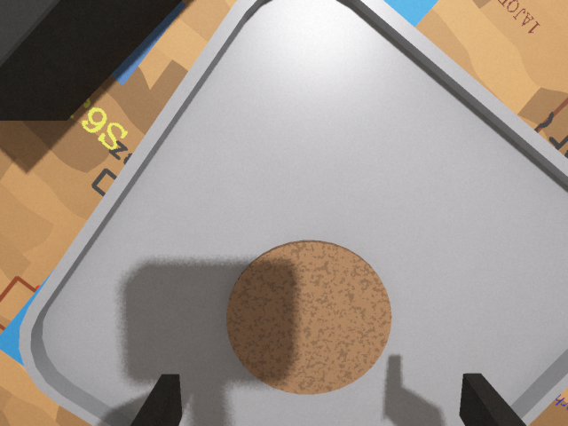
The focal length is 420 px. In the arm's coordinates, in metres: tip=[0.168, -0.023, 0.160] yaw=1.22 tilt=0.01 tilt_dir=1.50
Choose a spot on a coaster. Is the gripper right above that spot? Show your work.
Coaster: at (308, 317)
Where the gripper would land: (307, 297)
Error right in the picture ≈ 0.001 m
Error up in the picture ≈ -0.010 m
Picture right, in the arm's axes = (cos(yaw), sin(yaw)) = (cos(1.22), sin(1.22)) = (0.344, 0.939)
Picture up, in the arm's axes = (-sin(yaw), cos(yaw)) = (-0.939, 0.344)
Move = error right · picture right + error up · picture up = 0.001 · (0.344, 0.939) + (-0.010) · (-0.939, 0.344) = (0.010, -0.003) m
Goal = tip + move = (0.168, -0.023) + (0.010, -0.003) = (0.178, -0.026) m
Length of the move = √(0.010² + (-0.003)²) = 0.010 m
Lined up (within 0.02 m)? 0.010 < 0.02, so yes
